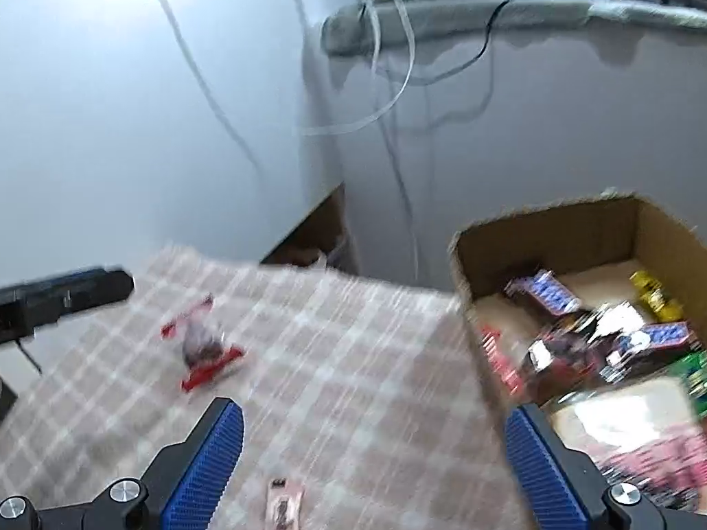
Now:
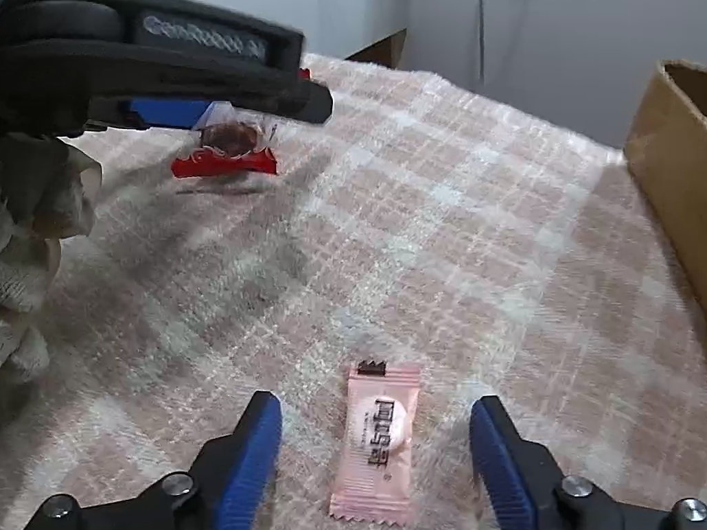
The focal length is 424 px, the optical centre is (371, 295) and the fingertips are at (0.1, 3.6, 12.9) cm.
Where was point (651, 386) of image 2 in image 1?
[451, 473]
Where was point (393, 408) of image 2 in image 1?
[288, 502]
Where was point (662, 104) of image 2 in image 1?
[458, 267]
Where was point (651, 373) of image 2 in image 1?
[452, 464]
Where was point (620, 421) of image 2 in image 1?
[425, 497]
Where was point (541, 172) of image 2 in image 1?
[390, 338]
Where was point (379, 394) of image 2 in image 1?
[281, 495]
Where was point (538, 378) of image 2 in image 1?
[370, 478]
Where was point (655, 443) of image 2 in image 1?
[451, 508]
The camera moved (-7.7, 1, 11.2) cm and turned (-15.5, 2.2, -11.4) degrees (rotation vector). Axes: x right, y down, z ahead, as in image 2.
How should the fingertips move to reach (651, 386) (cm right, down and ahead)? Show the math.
Match in image 1: (451, 473)
Lens distortion: too large to triangulate
Depth ~ 12.2 cm
Right of the camera ~ 9.8 cm
Down from the camera ~ 3.2 cm
Offset = (right, down, depth) - fingertips = (9.8, 3.2, 12.2) - (0.1, 3.6, 12.9) = (9.7, -0.4, -0.7) cm
Is that point where the fingertips would close? no
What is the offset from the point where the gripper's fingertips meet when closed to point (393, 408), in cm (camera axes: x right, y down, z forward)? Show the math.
Match in image 1: (288, 502)
Lens distortion: too large to triangulate
Depth ~ 12.1 cm
Right of the camera = (x - centre x) * depth / focal length = (393 - 371) * 12.1 / 424 = 0.6 cm
Down from the camera = (y - centre y) * depth / focal length = (408 - 295) * 12.1 / 424 = 3.2 cm
Offset = (right, down, depth) - fingertips = (0.6, 3.2, 12.1) - (0.1, 3.6, 12.9) = (0.5, -0.4, -0.8) cm
Is that point where the fingertips would close? yes
